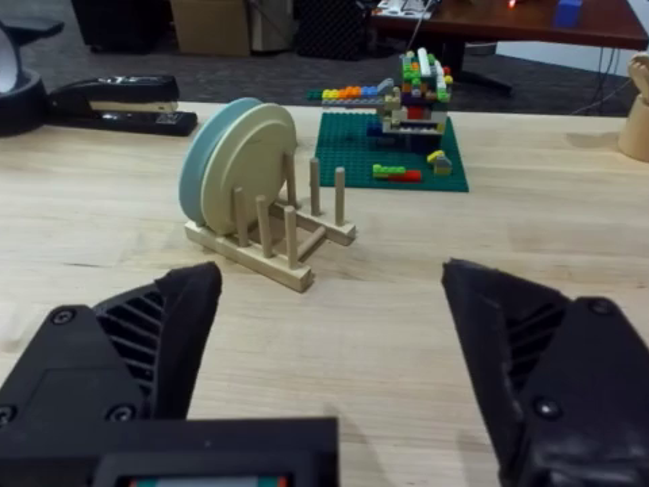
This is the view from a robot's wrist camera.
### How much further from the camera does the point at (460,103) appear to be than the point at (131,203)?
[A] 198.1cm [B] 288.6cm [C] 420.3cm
A

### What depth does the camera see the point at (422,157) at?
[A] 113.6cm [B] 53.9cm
B

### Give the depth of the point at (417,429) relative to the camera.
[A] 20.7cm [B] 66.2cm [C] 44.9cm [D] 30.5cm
D

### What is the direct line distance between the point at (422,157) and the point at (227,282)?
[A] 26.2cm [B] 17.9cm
A

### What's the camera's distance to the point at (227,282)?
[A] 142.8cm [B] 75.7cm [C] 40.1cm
C

